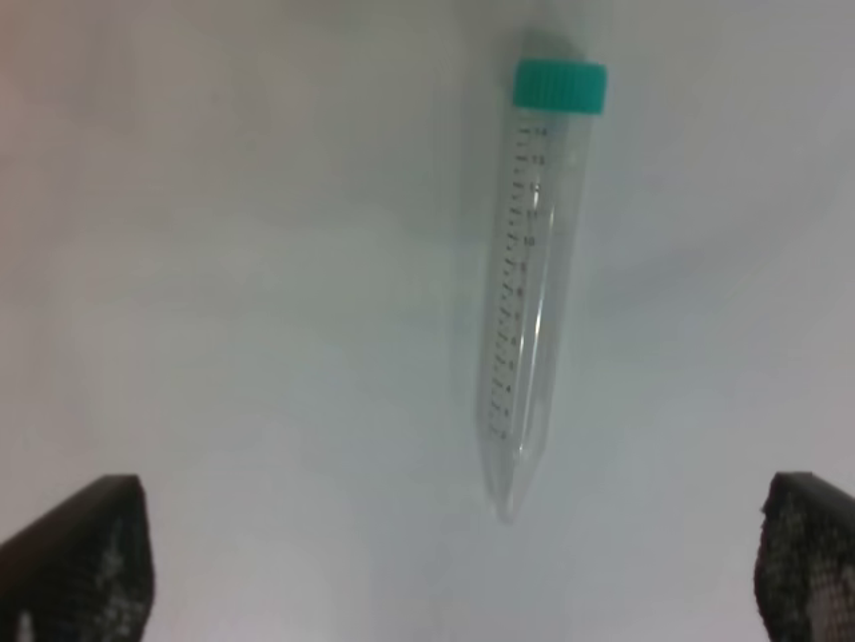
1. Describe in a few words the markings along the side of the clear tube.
Numbered graduation lines
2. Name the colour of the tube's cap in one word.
Teal
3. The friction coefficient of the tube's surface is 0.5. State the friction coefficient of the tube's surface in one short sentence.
The friction coefficient of the tube's surface is 0.5.
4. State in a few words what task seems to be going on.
Picking up a capped tube
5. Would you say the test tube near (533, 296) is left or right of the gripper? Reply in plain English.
Right, no doubt.
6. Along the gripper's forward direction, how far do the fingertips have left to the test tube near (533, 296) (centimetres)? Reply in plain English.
10.2 centimetres ahead.
